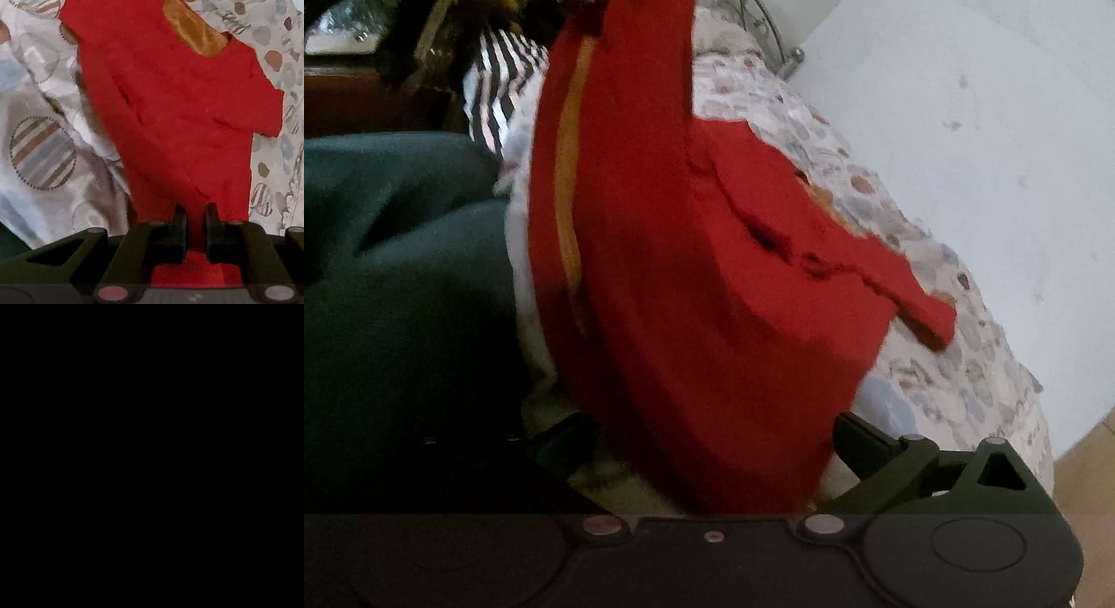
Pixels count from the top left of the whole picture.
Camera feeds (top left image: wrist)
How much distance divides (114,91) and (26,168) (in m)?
0.141

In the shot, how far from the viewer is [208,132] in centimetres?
44.3

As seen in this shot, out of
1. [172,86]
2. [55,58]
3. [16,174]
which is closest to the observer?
[16,174]

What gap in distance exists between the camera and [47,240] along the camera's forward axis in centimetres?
30.6

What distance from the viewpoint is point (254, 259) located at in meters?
0.076

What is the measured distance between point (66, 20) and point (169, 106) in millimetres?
195

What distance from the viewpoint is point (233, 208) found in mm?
445

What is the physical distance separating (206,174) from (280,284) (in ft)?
1.192

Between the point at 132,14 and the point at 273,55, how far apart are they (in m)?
0.434

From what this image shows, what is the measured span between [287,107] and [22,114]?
0.646 m

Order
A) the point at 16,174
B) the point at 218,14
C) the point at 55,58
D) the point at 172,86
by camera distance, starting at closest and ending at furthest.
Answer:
the point at 16,174
the point at 55,58
the point at 172,86
the point at 218,14

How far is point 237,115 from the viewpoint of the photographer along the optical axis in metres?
0.509

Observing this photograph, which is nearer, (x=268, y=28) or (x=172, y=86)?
(x=172, y=86)

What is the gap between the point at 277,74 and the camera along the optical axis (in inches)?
26.38

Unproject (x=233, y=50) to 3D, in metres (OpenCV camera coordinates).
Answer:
(0.166, -0.213, 0.551)

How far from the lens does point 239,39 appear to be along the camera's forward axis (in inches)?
24.71

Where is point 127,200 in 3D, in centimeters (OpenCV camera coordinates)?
(-3.3, 6.2, 36.3)

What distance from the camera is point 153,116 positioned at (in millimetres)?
390

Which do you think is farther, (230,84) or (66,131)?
(230,84)

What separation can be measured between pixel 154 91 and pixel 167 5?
19.4 cm

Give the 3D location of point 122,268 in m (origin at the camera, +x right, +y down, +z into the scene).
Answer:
(-0.009, 0.032, 0.075)

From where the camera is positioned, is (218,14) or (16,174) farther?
(218,14)

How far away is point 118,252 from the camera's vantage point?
0.085 metres
